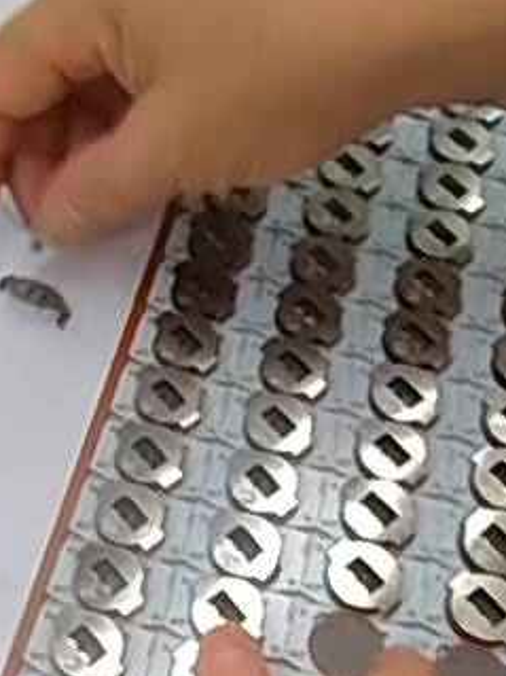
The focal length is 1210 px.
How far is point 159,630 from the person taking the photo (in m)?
0.291

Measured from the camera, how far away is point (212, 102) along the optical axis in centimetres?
29.5

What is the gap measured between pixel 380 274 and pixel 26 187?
103mm

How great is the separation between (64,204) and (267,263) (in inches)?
2.52

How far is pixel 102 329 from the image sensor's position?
340 mm

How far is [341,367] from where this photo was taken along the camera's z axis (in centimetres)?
33.6

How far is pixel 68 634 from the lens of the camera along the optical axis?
0.937 ft

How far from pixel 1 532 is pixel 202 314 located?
0.083 metres

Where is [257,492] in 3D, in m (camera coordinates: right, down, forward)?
(0.001, 0.040, 0.310)

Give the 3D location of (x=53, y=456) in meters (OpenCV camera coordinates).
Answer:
(-0.053, 0.032, 0.319)

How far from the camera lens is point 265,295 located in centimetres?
34.8

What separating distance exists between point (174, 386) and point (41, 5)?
0.334ft

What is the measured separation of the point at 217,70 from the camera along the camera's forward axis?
0.955ft

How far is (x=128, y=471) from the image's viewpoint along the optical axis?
1.018ft

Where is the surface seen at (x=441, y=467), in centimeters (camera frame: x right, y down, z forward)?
(4.9, 3.4, 32.1)

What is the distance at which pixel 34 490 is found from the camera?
31.4cm

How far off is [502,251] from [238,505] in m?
0.113
